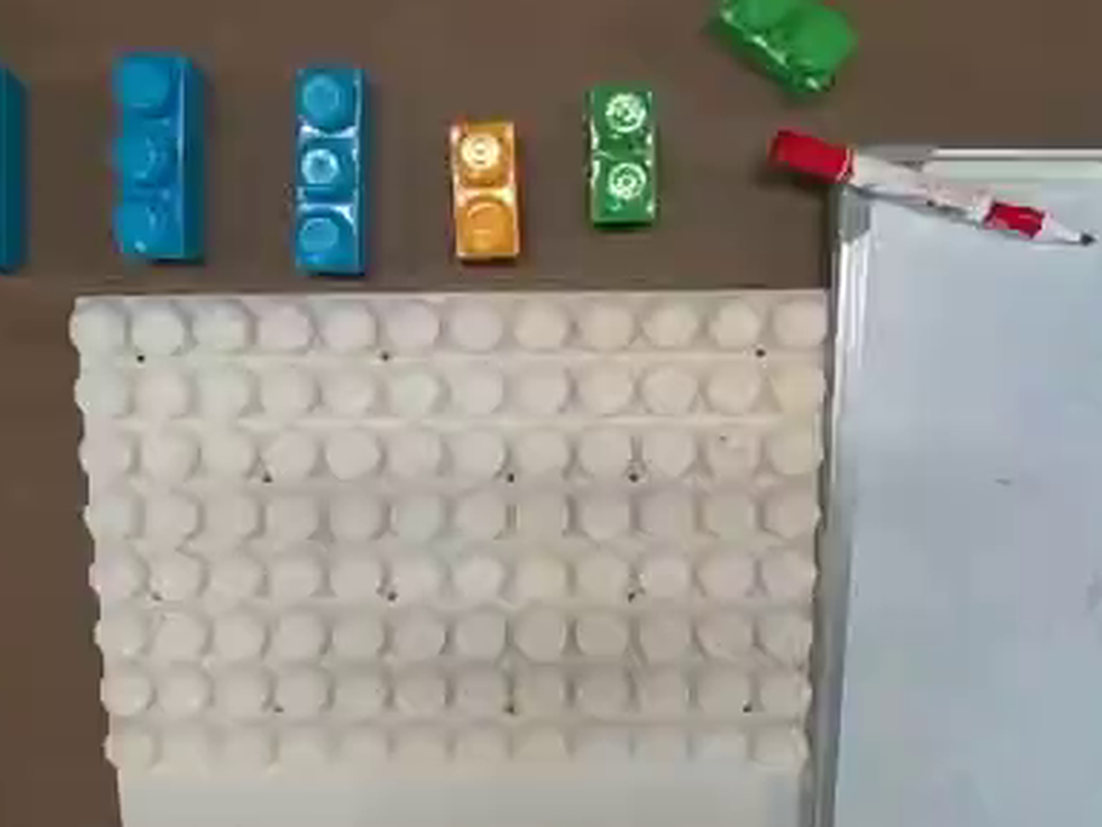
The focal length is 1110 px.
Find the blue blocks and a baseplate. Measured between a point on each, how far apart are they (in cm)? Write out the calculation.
Blue blocks: at (147, 162), depth ~ 51.6 cm
Baseplate: at (446, 549), depth ~ 56.9 cm
Offset across the image ~ 22.8 cm
Depth offset = 56.9 - 51.6 = 5.3 cm
Total distance = sqrt(offset across the image**2 + depth offset**2) = sqrt(22.8**2 + 5.3**2) = 23.4 cm
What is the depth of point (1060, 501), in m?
0.564
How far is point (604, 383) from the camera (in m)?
0.547
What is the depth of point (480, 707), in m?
0.584
